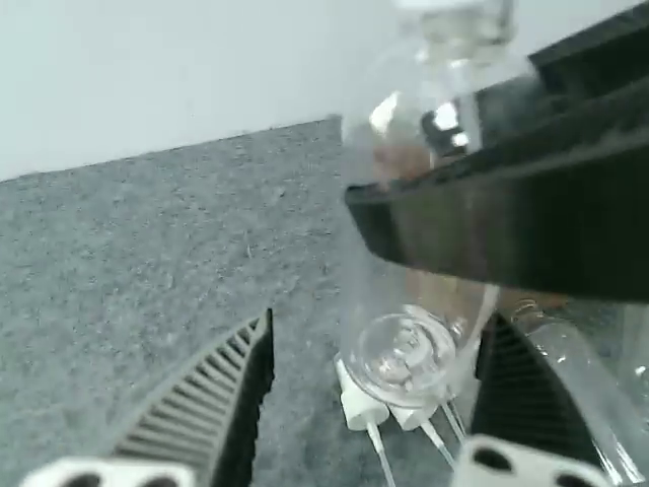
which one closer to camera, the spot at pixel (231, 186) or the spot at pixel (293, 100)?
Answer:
the spot at pixel (231, 186)
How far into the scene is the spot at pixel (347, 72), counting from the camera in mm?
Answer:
465 millimetres
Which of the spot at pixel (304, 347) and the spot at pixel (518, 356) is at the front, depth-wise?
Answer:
the spot at pixel (518, 356)
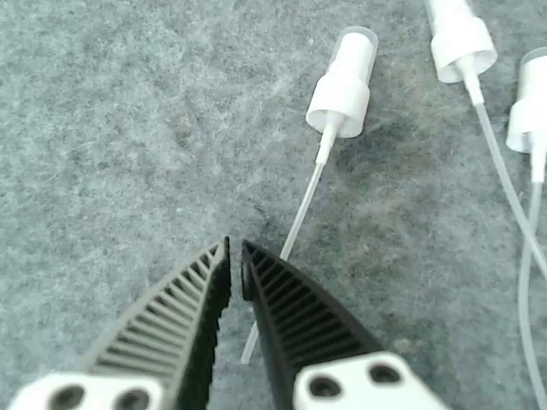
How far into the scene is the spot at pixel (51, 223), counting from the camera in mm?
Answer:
144 millimetres
